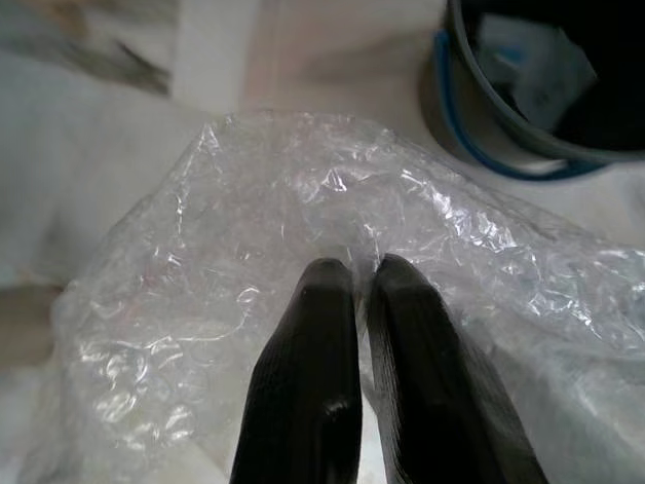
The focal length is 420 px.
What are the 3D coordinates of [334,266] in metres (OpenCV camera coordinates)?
(0.003, 0.005, 0.089)

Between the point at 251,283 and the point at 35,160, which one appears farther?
the point at 35,160

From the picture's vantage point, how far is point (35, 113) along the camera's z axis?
0.78m

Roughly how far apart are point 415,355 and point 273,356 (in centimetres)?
2.2

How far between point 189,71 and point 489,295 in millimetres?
657

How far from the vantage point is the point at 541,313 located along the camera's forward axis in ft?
0.36

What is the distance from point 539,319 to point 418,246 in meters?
0.04

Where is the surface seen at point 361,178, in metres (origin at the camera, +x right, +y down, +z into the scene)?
(0.010, -0.017, 0.110)

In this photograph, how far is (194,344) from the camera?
0.13 meters

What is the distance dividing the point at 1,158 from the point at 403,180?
0.94 metres

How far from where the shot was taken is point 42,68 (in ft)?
2.55

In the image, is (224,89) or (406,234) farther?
(224,89)

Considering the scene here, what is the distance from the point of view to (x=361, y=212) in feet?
0.35

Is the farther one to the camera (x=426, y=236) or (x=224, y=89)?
(x=224, y=89)

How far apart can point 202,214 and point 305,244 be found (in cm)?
3.6

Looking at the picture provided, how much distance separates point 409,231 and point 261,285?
0.04 metres

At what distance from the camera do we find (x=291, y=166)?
116 millimetres

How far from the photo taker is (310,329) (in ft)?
0.22

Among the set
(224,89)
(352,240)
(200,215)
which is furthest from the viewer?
(224,89)

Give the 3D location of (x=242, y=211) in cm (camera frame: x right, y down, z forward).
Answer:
(-2.3, -0.9, 12.1)

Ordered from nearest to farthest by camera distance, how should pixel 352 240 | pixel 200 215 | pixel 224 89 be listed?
pixel 352 240 → pixel 200 215 → pixel 224 89

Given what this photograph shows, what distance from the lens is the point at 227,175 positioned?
12.5cm

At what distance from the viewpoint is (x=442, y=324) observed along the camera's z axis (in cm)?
6.8
